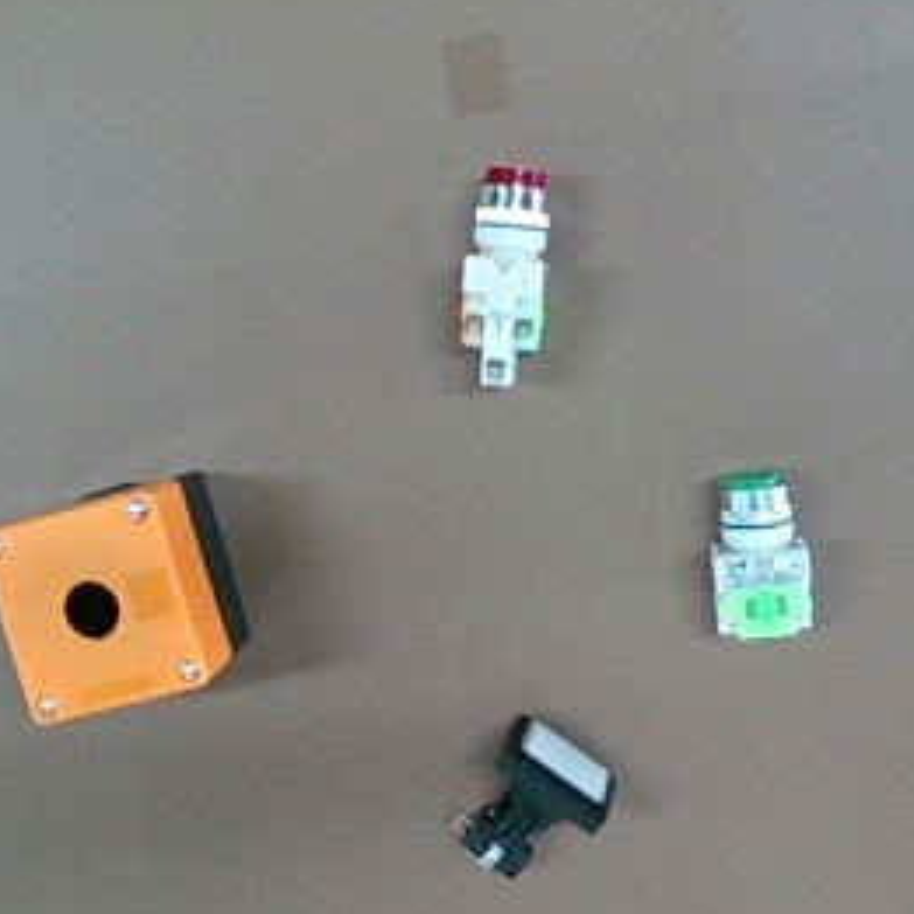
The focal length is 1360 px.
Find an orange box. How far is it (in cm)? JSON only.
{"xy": [110, 590], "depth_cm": 50.4}
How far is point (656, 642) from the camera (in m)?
0.56
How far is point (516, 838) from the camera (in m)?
0.56
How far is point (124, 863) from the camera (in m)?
0.59
